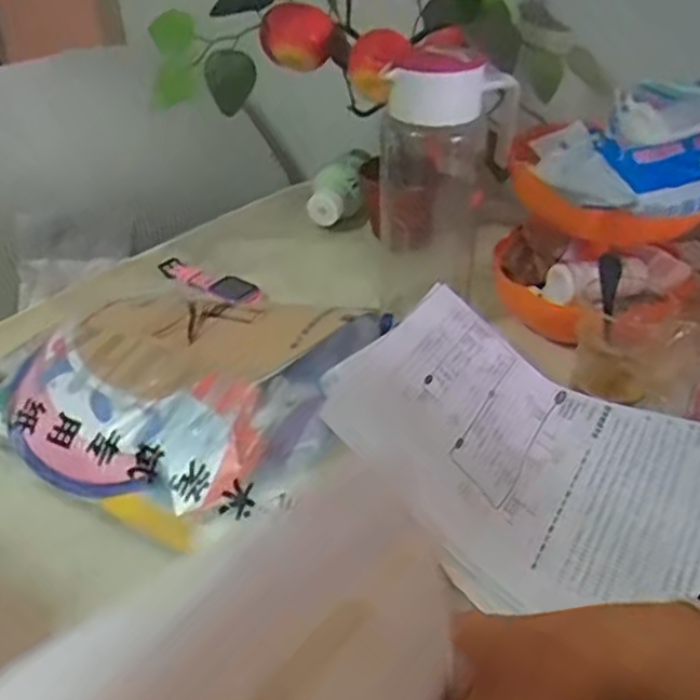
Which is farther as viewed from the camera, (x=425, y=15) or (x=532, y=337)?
(x=425, y=15)

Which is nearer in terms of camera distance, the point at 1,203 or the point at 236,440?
the point at 236,440

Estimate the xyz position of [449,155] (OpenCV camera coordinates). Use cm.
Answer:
(8.3, -16.2, 57.3)

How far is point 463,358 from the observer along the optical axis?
50.3 cm

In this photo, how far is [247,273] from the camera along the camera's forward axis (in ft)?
2.545

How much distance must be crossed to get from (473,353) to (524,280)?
8.32 inches

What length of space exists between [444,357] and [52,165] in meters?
0.604

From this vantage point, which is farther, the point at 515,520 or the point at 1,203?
the point at 1,203

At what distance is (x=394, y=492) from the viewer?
40.4 cm

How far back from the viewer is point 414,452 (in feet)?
1.404

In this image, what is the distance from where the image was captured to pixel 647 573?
428 millimetres

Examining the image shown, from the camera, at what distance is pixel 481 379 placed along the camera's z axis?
505 millimetres

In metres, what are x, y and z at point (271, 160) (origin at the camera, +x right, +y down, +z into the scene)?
(-0.117, -0.284, 1.031)

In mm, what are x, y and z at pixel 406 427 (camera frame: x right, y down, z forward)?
(36, 48, 431)

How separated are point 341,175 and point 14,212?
1.364ft

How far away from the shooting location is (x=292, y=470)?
38.9 cm

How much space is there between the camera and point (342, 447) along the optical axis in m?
0.399

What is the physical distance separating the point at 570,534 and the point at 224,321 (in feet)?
0.896

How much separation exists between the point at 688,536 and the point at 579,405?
12.4 centimetres

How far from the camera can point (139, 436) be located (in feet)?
1.425

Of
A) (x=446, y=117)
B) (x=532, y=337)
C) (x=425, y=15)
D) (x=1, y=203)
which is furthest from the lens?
(x=1, y=203)

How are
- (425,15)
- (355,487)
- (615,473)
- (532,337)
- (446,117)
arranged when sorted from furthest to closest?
(425,15) → (532,337) → (446,117) → (615,473) → (355,487)

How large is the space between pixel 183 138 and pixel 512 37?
53.1 centimetres
